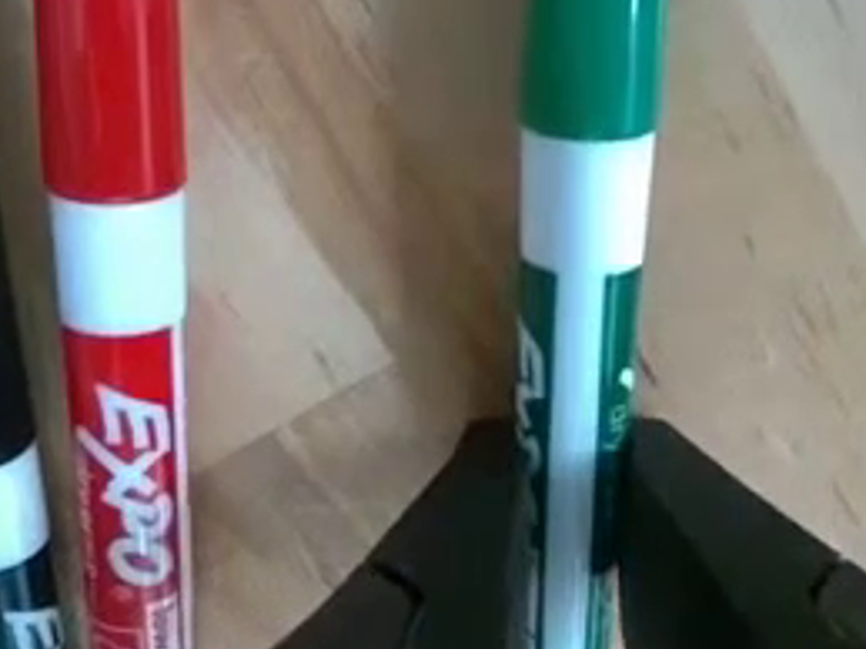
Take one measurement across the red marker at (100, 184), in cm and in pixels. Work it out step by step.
True size ~ 1.1 cm
Edges: (51, 187), (182, 181)
Size in the image = sqrt((182 - 51)**2 + (187 - 181)**2) = 131 px
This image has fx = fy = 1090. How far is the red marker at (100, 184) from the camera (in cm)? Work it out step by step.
Distance = focal length * true size / size in the image = 1090 * 1.1 / 131 = 9.2 cm
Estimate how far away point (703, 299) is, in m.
0.102
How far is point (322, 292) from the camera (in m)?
0.100
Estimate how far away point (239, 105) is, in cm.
9.3
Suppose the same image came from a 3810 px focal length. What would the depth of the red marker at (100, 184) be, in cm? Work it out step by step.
Distance = focal length * true size / size in the image = 3810 * 1.1 / 131 = 32.0 cm
